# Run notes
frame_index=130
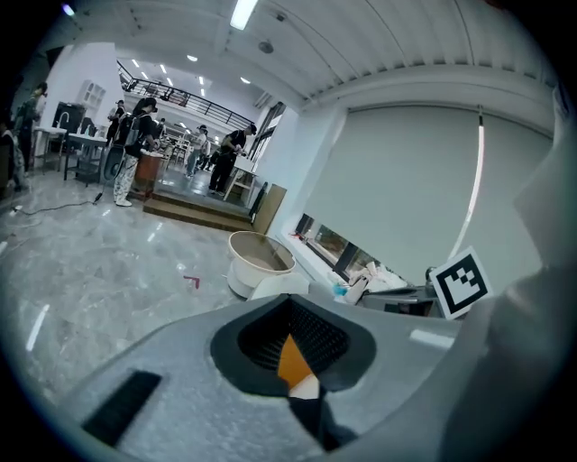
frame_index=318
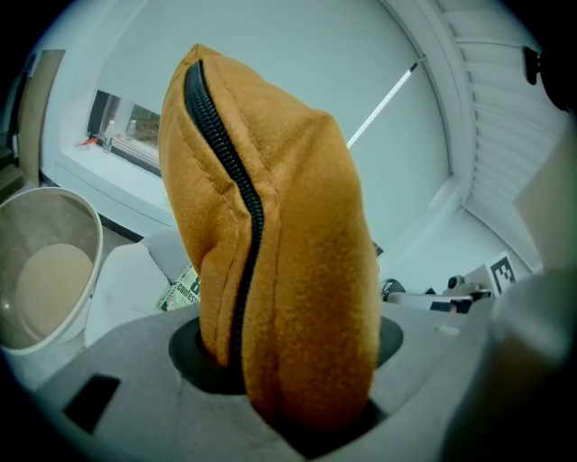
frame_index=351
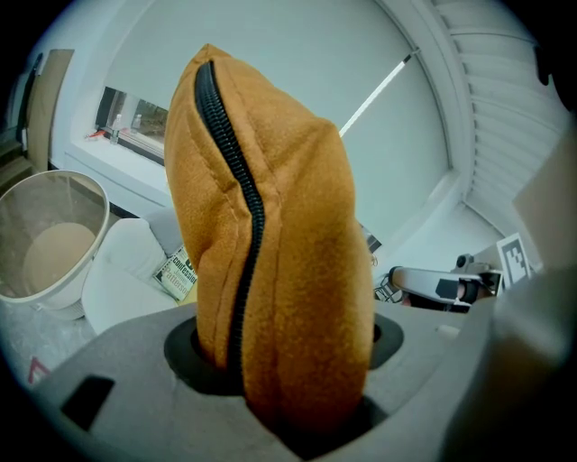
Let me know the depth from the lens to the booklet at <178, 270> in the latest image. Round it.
0.5 m

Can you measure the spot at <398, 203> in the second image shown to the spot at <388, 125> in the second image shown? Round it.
0.9 m

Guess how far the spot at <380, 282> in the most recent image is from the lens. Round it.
2.3 m

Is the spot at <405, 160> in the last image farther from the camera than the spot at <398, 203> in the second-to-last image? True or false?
False

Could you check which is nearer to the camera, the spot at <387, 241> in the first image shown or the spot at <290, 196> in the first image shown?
The spot at <387, 241> in the first image shown

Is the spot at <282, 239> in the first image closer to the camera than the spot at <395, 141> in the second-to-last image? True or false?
False

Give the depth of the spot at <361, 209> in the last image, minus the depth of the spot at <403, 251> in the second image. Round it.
-0.5 m

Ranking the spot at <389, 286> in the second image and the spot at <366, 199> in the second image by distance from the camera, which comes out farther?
The spot at <389, 286> in the second image

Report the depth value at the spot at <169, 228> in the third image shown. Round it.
0.5 m

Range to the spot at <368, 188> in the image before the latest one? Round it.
1.1 m

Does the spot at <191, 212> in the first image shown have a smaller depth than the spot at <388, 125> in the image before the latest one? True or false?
False

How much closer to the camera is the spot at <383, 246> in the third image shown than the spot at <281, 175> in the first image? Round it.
0.5 m

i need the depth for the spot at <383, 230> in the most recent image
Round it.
1.6 m

